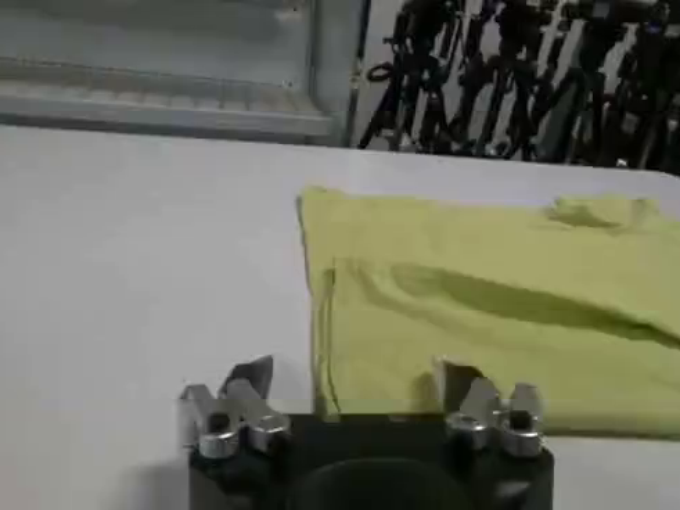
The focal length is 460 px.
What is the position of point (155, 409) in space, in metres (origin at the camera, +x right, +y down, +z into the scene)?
(-0.082, 0.068, 0.198)

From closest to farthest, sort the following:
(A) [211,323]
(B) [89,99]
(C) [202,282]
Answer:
(A) [211,323], (C) [202,282], (B) [89,99]

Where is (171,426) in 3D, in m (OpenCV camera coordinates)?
(-0.072, 0.073, 0.191)

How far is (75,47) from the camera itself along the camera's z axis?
1.187 meters

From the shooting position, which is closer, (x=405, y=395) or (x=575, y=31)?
(x=405, y=395)

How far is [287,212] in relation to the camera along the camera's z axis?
0.412m

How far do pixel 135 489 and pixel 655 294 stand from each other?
377mm

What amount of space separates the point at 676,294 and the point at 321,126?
2.597 feet

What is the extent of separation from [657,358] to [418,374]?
15.9 centimetres

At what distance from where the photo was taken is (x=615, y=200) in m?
0.521

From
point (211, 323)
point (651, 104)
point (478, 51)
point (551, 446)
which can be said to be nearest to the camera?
point (551, 446)

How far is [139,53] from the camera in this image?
1.228 meters

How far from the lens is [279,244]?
35.5 centimetres

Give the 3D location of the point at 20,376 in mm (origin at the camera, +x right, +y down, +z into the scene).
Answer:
(-147, 56, 203)

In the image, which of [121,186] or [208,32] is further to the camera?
[208,32]

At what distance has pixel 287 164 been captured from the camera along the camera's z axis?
532 millimetres

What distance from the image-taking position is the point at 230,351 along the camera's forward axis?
0.239 metres

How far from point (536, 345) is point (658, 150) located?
143.9 cm

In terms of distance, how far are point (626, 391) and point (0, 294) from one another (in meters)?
0.352

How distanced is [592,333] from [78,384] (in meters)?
0.298

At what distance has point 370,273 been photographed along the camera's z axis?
314mm

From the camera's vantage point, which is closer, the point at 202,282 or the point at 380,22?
the point at 202,282

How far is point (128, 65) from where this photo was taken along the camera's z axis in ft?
4.059
